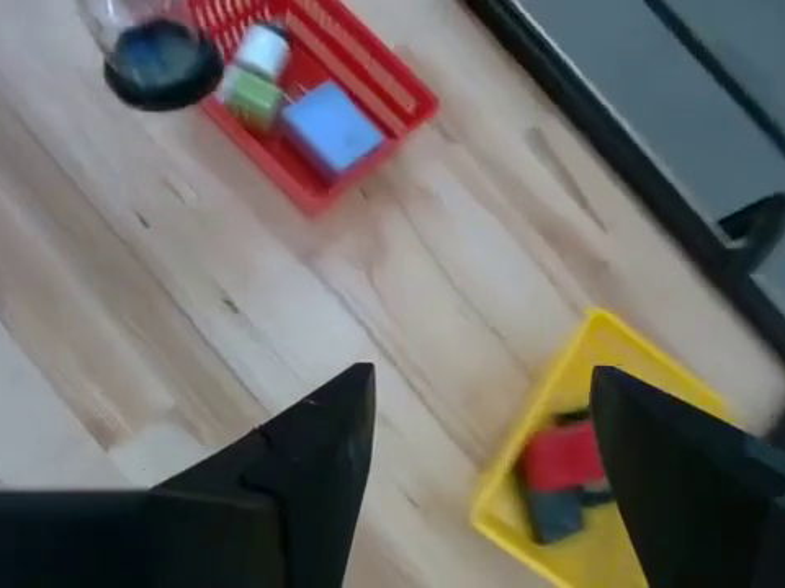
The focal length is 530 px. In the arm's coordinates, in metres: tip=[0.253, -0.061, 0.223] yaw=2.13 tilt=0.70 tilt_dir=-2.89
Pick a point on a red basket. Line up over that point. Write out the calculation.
Red basket: at (403, 79)
Spot straight below the gripper: (355, 435)
Gap right in the picture: about 0.014 m
Gap up in the picture: about 0.225 m
Picture right, in the arm's axes = (cos(yaw), sin(yaw)) = (cos(2.13), sin(2.13)) = (-0.531, 0.848)
Picture up, in the arm's axes = (-sin(yaw), cos(yaw)) = (-0.848, -0.531)
Move = gap right * picture right + gap up * picture up = 0.014 * (-0.531, 0.848) + 0.225 * (-0.848, -0.531) = (-0.198, -0.108) m
Target = tip + move = (0.253, -0.061) + (-0.198, -0.108) = (0.055, -0.169) m
Length of the move = sqrt((-0.198)^2 + (-0.108)^2) = 0.226 m
Lined up already (within 0.02 m)? 0.226 >= 0.02, so no
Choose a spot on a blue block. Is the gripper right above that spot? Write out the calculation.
Blue block: at (332, 124)
Spot straight below the gripper: (355, 435)
Gap right in the picture: about -0.028 m
Gap up in the picture: about 0.197 m
Picture right, in the arm's axes = (cos(yaw), sin(yaw)) = (cos(2.13), sin(2.13)) = (-0.531, 0.848)
Picture up, in the arm's axes = (-sin(yaw), cos(yaw)) = (-0.848, -0.531)
Move = gap right * picture right + gap up * picture up = -0.028 * (-0.531, 0.848) + 0.197 * (-0.848, -0.531) = (-0.152, -0.128) m
Target = tip + move = (0.253, -0.061) + (-0.152, -0.128) = (0.101, -0.189) m
Length of the move = sqrt((-0.152)^2 + (-0.128)^2) = 0.199 m
Lined up (within 0.02 m)? 0.199 >= 0.02, so no
